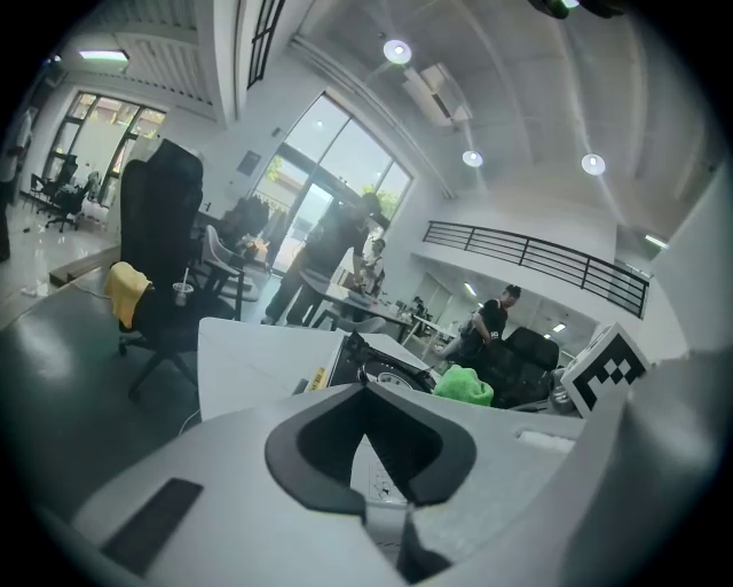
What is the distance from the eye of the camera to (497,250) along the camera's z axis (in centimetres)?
348.4

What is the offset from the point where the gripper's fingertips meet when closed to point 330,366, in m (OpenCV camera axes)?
(-0.054, 0.046, 0.119)

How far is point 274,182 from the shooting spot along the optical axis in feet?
9.287

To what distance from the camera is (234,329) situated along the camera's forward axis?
11.62 inches

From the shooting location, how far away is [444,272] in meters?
6.052

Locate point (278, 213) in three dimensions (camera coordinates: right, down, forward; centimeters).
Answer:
(-160.2, -153.3, 291.0)

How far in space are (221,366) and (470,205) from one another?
5.851m

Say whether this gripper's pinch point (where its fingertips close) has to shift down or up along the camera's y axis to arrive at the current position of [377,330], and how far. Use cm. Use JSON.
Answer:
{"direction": "down", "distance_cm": 11.3}

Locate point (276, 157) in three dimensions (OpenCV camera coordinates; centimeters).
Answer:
(-169.9, -268.1, 264.4)

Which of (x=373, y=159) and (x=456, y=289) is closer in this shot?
(x=373, y=159)

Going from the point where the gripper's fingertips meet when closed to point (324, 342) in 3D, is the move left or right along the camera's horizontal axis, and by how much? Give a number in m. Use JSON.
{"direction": "left", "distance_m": 0.112}

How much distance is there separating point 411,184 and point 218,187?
469.0 centimetres

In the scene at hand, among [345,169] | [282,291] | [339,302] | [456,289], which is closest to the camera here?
[339,302]

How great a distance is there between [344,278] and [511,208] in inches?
180.27

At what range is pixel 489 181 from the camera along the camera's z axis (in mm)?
3799

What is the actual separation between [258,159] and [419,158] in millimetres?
4026

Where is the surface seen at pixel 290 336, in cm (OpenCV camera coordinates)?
(-17.5, 9.9, 38.8)

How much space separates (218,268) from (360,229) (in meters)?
1.231

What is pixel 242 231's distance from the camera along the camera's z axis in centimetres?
261.5

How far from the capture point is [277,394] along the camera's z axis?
0.221 meters

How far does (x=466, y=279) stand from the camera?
5283 mm

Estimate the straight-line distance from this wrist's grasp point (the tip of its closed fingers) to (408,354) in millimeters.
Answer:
619

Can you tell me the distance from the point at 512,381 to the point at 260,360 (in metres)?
1.239

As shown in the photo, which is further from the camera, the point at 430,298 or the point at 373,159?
the point at 430,298

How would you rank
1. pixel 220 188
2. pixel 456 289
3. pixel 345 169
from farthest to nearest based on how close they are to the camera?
pixel 456 289
pixel 345 169
pixel 220 188

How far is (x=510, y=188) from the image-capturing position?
338.9 centimetres
